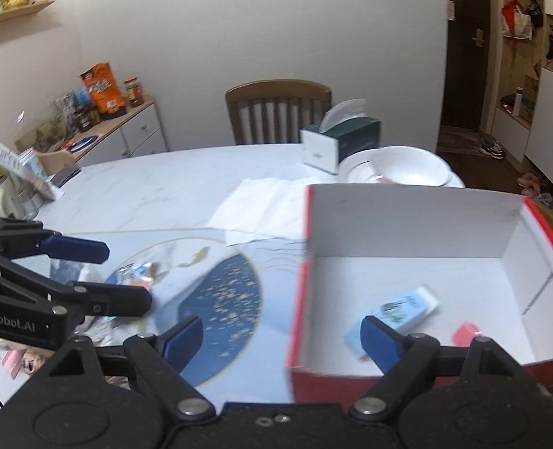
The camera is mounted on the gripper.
As far as I can tell, the light blue small carton at (404, 307) is 26.9 centimetres from the camera.
In camera coordinates, the pink binder clip at (464, 332) has a depth of 24.2 centimetres.
Relative to the camera, the spot at pixel (157, 149) is deeper than the spot at pixel (293, 164) by 72.3 centimetres.
